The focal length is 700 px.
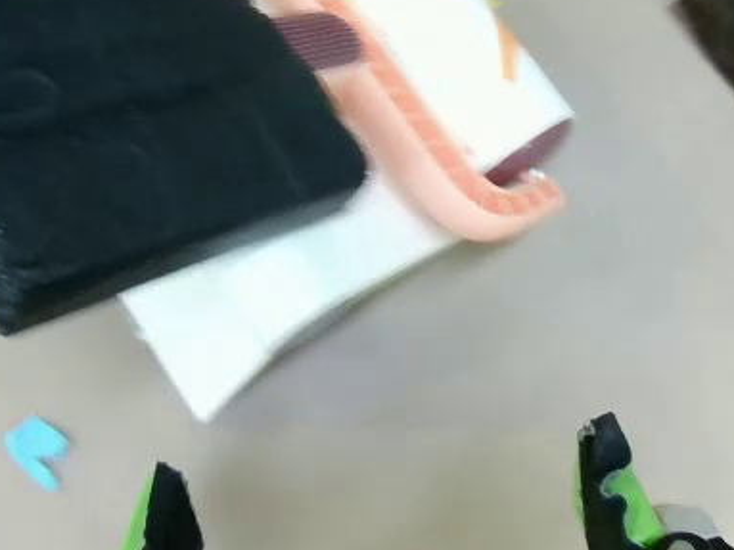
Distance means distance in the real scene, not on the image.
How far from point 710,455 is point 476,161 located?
0.465 ft

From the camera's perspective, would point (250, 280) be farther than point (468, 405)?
No

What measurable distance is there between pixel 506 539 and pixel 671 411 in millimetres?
74

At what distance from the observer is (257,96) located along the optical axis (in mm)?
144

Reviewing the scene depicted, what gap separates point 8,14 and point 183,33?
0.125 ft

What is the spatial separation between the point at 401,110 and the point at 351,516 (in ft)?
0.460

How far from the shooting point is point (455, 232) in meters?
0.188

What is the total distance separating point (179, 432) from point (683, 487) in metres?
0.184

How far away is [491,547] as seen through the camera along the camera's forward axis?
23.1cm

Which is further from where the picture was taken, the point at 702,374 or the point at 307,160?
the point at 702,374

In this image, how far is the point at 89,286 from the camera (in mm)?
112

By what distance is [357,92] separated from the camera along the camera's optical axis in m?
0.185

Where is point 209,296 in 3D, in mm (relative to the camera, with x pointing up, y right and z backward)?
(-6, -45, -198)

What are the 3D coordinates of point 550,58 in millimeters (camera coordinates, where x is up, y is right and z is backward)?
(80, 70, -245)

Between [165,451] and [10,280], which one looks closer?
[10,280]

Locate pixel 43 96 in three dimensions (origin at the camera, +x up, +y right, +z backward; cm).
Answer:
(3.2, -5.9, -11.5)

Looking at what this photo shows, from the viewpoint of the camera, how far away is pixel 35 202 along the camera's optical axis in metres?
0.108

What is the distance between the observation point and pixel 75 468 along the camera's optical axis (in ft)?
0.803

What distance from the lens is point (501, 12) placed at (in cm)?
24.9

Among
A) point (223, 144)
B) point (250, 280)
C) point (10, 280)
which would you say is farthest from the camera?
point (250, 280)

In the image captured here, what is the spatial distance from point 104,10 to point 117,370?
0.153m

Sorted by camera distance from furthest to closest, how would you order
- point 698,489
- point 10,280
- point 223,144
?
point 698,489, point 223,144, point 10,280

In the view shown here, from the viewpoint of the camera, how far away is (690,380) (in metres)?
0.231
